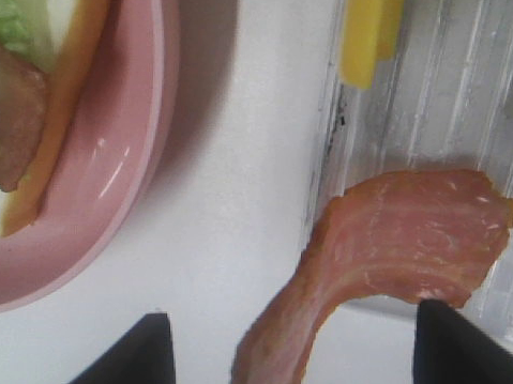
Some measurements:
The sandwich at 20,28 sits 119 millimetres from the gripper's fingertips.
